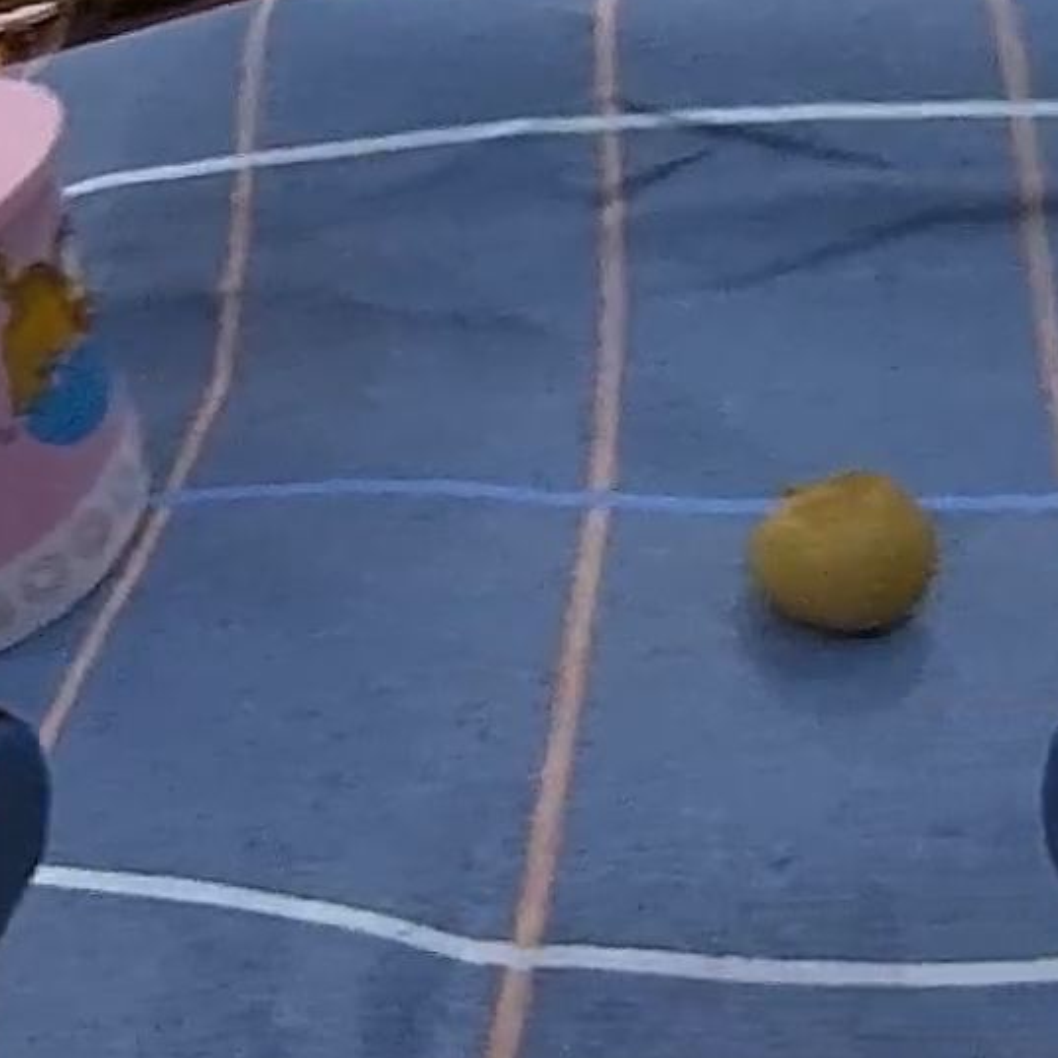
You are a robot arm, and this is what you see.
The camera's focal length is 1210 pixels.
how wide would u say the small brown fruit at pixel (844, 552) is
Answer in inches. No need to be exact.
Around 1 inch.
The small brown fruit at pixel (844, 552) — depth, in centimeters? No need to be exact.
Around 18 centimeters.
